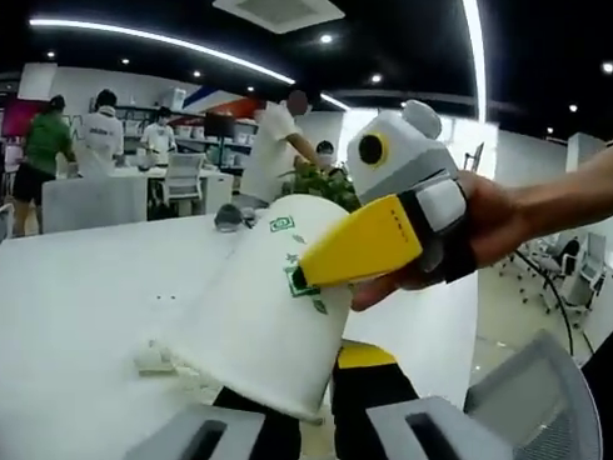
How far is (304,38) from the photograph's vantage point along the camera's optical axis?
3.238 meters

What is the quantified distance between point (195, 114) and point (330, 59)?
10.202 feet

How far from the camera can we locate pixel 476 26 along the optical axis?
4.618ft

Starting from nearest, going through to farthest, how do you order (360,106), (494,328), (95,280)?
(95,280) → (494,328) → (360,106)

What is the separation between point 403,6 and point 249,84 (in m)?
4.303

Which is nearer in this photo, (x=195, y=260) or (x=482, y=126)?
(x=195, y=260)

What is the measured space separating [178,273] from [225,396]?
67.1 cm

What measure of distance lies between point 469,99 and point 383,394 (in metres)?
5.679

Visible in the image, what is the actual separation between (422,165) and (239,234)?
94.7 centimetres

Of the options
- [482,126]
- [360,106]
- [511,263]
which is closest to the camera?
[511,263]

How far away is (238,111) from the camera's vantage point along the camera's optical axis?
580.4 centimetres

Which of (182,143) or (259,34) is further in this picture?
(182,143)

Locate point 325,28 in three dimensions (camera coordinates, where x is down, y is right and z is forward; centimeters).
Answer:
(-279.2, 26.2, 288.3)

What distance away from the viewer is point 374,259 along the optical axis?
89mm

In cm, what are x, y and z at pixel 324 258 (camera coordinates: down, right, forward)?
(0.9, 0.6, 8.5)

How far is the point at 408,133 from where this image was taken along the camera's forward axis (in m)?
0.175

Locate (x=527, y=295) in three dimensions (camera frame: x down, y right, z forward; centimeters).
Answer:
(89.0, 282.7, 244.2)

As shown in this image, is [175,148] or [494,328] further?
[175,148]

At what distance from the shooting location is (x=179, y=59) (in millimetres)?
3947

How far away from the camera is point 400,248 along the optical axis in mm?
93

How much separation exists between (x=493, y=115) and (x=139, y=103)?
727.4 centimetres

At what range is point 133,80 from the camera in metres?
3.671

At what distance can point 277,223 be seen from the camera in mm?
101
